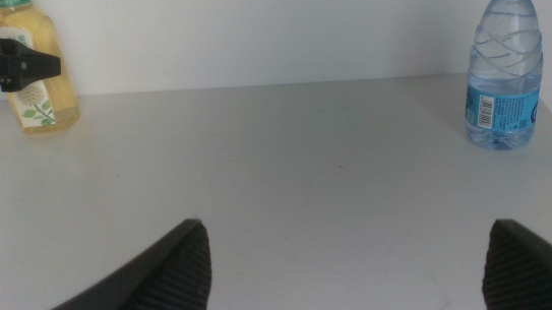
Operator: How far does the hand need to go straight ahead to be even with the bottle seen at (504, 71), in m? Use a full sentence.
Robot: Projected onto the approach axis, the distance from the fingertips to the bottle seen at (504, 71) comes to 0.301 m.
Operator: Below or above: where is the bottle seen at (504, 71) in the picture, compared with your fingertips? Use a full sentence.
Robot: The bottle seen at (504, 71) appears above the fingertips in the picture.
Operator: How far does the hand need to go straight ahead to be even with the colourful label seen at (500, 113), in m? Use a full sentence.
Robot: Projected onto the approach axis, the distance from the fingertips to the colourful label seen at (500, 113) comes to 0.300 m.
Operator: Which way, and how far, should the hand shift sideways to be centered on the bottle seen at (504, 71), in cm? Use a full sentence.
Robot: Compared with the fingertips, the bottle seen at (504, 71) sits off to the side by 15.2 cm right.
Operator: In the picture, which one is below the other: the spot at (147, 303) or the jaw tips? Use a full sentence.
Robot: The spot at (147, 303) appears below the jaw tips in the picture.
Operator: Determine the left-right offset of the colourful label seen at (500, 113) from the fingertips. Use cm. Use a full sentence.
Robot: Seen from the wrist camera, the colourful label seen at (500, 113) is offset from the fingertips by 15.3 cm right.
